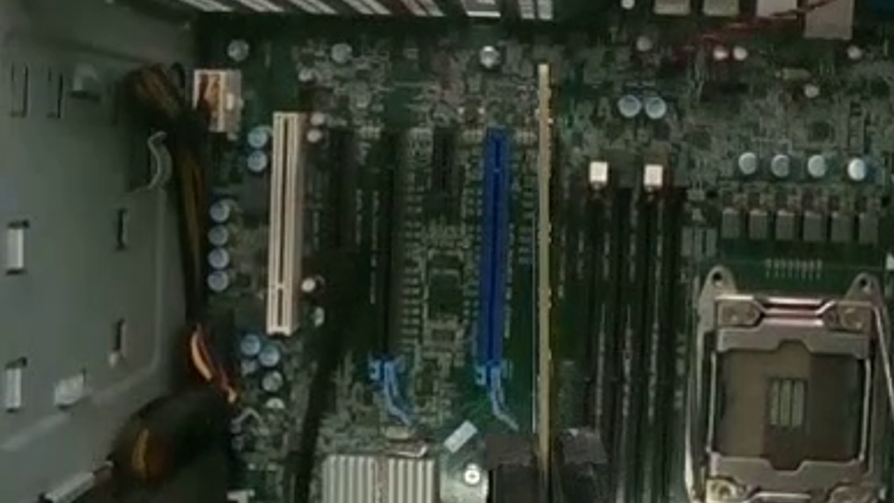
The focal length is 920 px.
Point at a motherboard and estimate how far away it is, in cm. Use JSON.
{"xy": [647, 221], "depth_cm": 35.4}
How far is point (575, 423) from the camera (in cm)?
35.9
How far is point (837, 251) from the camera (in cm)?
35.2
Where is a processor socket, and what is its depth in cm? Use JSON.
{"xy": [786, 399], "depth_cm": 35.2}
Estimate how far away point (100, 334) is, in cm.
29.9
